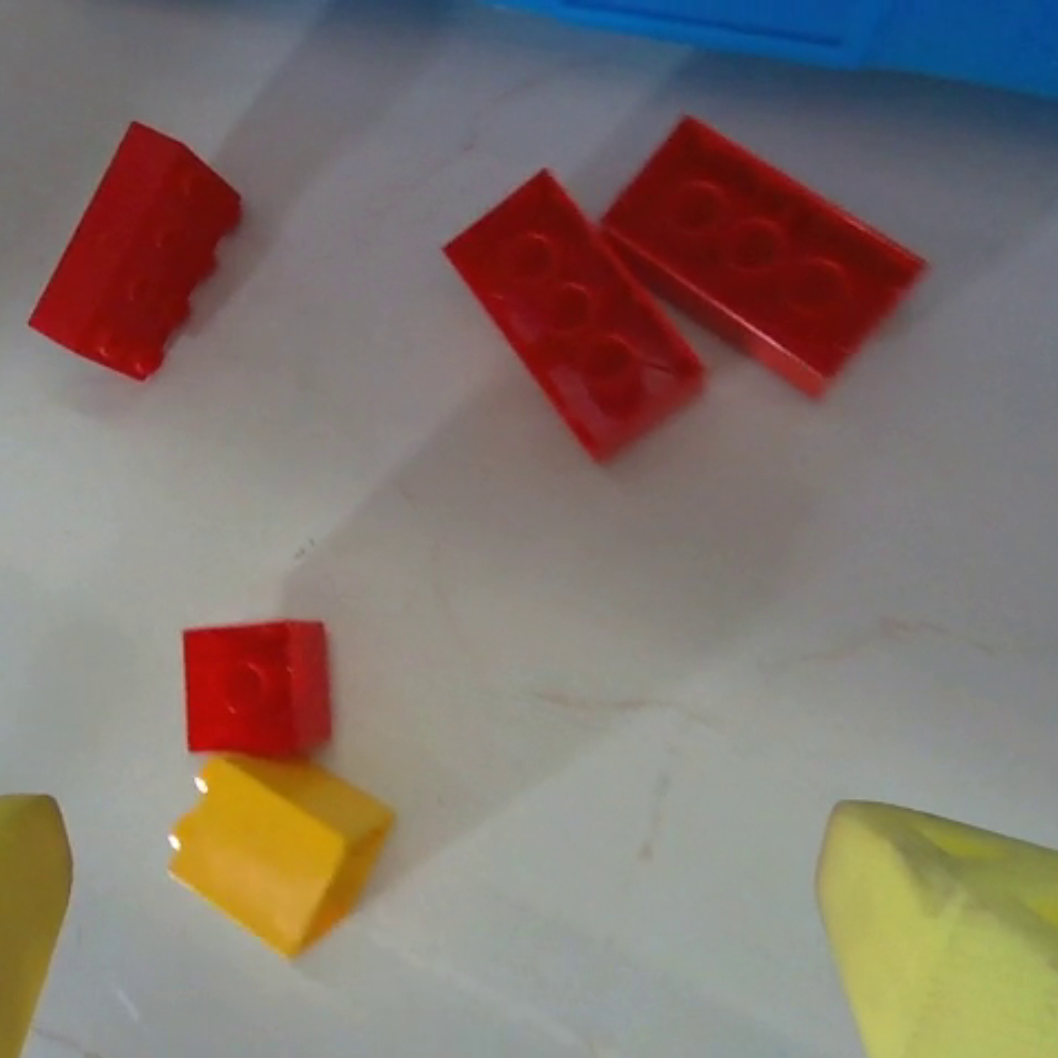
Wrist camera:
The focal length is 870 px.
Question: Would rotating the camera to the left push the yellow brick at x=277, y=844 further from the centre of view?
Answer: no

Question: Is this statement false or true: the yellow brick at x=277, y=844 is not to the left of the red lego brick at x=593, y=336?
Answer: false

